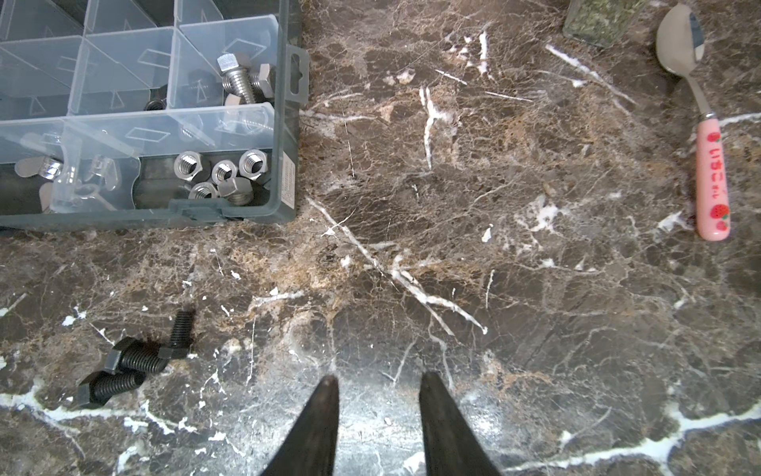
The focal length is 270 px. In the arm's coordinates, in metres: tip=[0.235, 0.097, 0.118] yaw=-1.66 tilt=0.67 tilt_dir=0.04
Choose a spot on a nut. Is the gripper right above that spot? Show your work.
Nut: pixel (191, 164)
Where the gripper would land: (393, 336)
Offset right in the image ≈ -0.173 m
Offset up in the image ≈ 0.134 m
Image right, in the arm's axes = (cos(yaw), sin(yaw)) = (cos(-1.66), sin(-1.66)) = (-0.089, -0.996)
Image up, in the arm's axes = (-sin(yaw), cos(yaw)) = (0.996, -0.089)
Move = offset right · image right + offset up · image up = -0.173 · (-0.089, -0.996) + 0.134 · (0.996, -0.089) = (0.149, 0.160) m
New position = tip + move = (0.235, 0.097) + (0.149, 0.160) = (0.384, 0.257) m
Length of the move = √(0.149² + 0.160²) = 0.219 m
Lined up (within 0.02 m)? 0.219 ≥ 0.02, so no
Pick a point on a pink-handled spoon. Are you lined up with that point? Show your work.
Pink-handled spoon: pixel (680, 47)
Where the gripper would land: (393, 336)
Offset right in the image ≈ 0.233 m
Offset up in the image ≈ 0.209 m
Image right, in the arm's axes = (cos(yaw), sin(yaw)) = (cos(-1.66), sin(-1.66)) = (-0.089, -0.996)
Image up, in the arm's axes = (-sin(yaw), cos(yaw)) = (0.996, -0.089)
Move = offset right · image right + offset up · image up = 0.233 · (-0.089, -0.996) + 0.209 · (0.996, -0.089) = (0.187, -0.251) m
New position = tip + move = (0.235, 0.097) + (0.187, -0.251) = (0.422, -0.154) m
Length of the move = √(0.187² + (-0.251)²) = 0.313 m
Lined up (within 0.02 m)? 0.313 ≥ 0.02, so no
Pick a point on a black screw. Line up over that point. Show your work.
Black screw: pixel (175, 351)
Where the gripper would land: (393, 336)
Offset right in the image ≈ -0.160 m
Offset up in the image ≈ -0.008 m
Image right, in the arm's axes = (cos(yaw), sin(yaw)) = (cos(-1.66), sin(-1.66)) = (-0.089, -0.996)
Image up, in the arm's axes = (-sin(yaw), cos(yaw)) = (0.996, -0.089)
Move = offset right · image right + offset up · image up = -0.160 · (-0.089, -0.996) + (-0.008) · (0.996, -0.089) = (0.006, 0.160) m
New position = tip + move = (0.235, 0.097) + (0.006, 0.160) = (0.241, 0.257) m
Length of the move = √(0.006² + 0.160²) = 0.160 m
Already lined up (within 0.02 m)? 0.160 ≥ 0.02, so no
